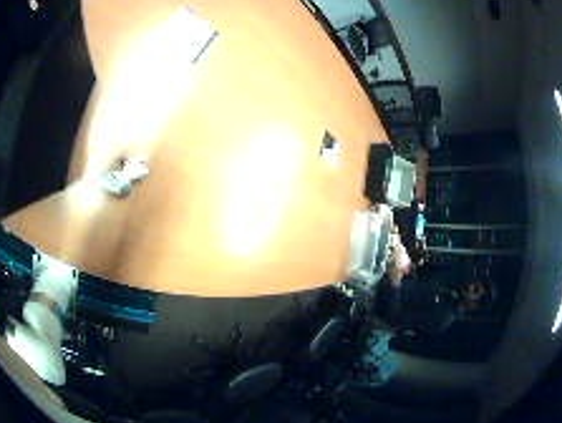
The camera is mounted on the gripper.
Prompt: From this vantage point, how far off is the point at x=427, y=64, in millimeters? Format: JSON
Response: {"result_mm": 1843}

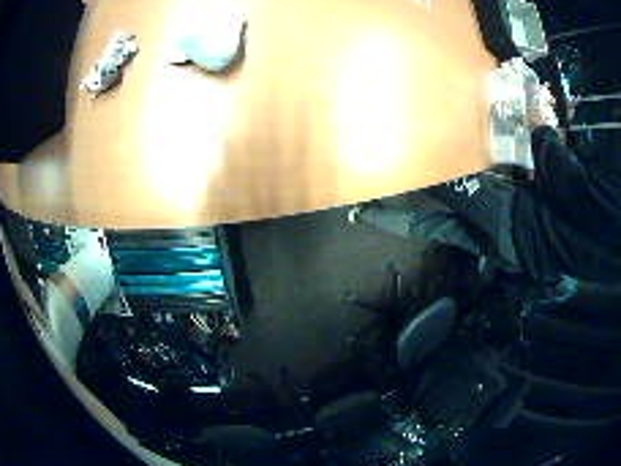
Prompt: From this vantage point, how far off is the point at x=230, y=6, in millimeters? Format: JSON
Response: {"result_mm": 219}

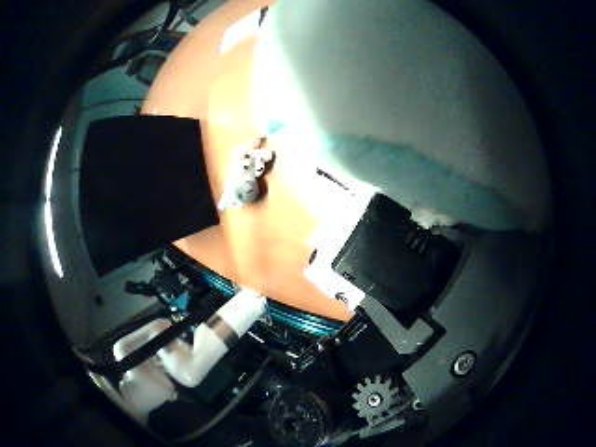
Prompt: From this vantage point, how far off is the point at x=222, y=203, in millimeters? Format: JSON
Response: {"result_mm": 213}

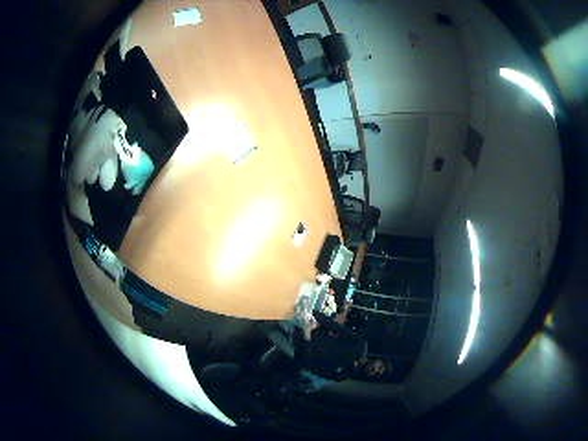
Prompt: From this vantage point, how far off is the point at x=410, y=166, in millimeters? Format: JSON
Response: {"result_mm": 2522}

